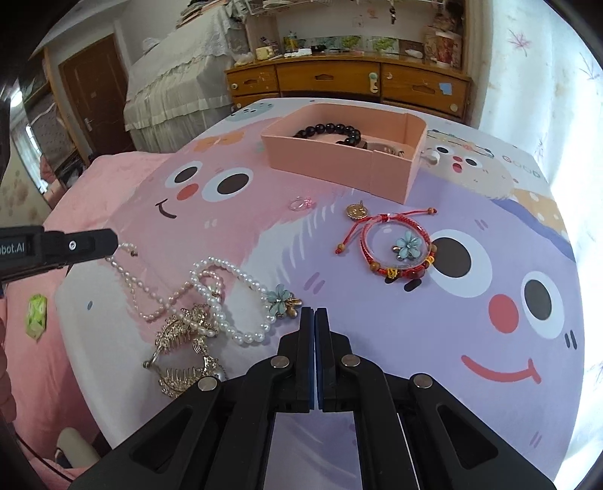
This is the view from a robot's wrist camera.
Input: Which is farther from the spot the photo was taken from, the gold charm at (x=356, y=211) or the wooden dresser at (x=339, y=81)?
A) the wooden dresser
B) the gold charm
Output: A
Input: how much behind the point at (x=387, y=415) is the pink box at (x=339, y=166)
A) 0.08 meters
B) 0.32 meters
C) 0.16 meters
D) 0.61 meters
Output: C
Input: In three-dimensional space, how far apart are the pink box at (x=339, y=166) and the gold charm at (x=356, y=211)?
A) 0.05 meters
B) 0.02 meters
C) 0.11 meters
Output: A
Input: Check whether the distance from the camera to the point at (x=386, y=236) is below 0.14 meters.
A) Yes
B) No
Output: B
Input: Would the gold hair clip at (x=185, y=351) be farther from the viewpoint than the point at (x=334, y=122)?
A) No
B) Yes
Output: A
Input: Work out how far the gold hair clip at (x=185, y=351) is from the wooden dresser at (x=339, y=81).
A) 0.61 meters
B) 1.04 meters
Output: B
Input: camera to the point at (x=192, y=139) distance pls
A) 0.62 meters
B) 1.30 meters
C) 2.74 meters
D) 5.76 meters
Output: B
